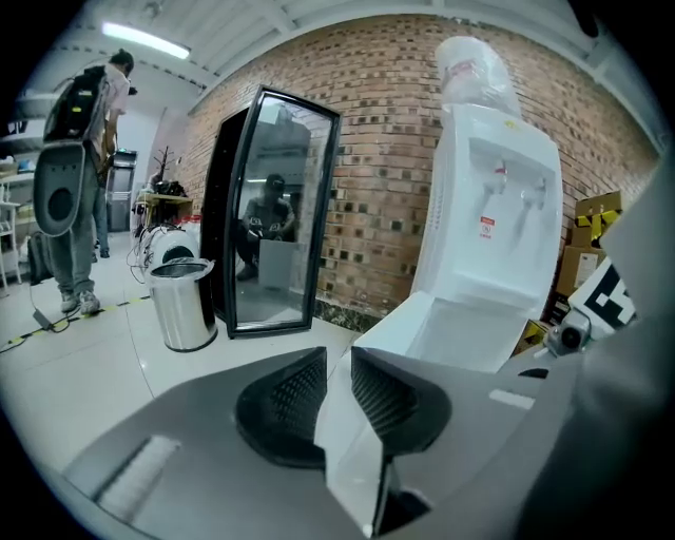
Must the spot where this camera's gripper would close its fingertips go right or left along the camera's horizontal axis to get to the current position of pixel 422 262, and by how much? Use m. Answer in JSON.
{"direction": "right", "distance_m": 0.260}

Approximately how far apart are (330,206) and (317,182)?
0.183 metres

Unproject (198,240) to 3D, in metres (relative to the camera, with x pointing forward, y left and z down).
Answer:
(0.745, 0.799, -0.158)

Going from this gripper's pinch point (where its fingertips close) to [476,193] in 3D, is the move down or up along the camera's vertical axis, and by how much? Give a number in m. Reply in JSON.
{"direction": "up", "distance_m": 0.211}

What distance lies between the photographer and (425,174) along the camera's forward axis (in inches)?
23.10

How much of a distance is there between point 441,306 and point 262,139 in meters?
0.774

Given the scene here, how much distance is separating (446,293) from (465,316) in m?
0.103

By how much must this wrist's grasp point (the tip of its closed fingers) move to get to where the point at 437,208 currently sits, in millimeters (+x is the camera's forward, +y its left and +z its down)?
(259, -261, -214)

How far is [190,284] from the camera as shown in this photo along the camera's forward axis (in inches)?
17.32

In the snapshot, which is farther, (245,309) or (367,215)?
(367,215)

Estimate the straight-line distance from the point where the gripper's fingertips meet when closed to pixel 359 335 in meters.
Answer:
0.747

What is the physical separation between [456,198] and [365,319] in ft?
2.226

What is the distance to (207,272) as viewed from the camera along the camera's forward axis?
18.86 inches

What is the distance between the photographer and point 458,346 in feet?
1.040

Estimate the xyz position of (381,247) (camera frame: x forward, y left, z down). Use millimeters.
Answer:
(723, -209, -98)

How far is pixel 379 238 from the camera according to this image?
721 mm

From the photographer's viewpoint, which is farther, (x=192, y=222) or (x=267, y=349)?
(x=192, y=222)

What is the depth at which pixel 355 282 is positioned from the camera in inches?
31.41

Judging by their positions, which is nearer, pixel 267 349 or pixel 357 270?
pixel 267 349

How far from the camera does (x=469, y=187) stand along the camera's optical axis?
24.2 centimetres

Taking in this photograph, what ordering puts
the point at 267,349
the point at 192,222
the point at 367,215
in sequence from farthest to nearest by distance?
the point at 192,222
the point at 367,215
the point at 267,349

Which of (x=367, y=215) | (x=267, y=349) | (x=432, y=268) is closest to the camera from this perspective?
(x=432, y=268)

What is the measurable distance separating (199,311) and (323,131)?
0.892 metres

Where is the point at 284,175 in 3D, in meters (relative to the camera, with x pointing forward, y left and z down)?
(0.546, 0.202, -0.358)

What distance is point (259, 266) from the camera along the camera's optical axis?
59.2cm

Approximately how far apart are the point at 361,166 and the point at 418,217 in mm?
370

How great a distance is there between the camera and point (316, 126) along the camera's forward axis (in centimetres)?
53.9
